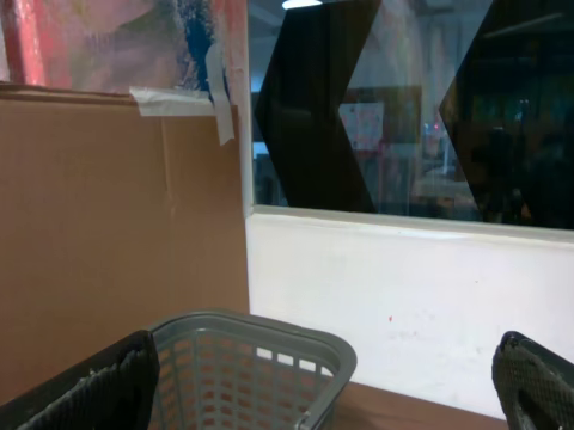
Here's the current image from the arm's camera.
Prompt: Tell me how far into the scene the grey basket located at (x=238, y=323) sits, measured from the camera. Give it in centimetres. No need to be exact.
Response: 58

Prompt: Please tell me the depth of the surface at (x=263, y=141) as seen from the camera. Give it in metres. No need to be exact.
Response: 0.90

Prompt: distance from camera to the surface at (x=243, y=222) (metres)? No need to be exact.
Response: 0.89

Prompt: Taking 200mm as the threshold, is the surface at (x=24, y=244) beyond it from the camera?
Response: Yes.

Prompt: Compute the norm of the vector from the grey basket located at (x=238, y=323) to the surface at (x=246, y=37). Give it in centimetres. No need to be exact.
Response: 61

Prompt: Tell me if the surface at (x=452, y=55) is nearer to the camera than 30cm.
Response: No.

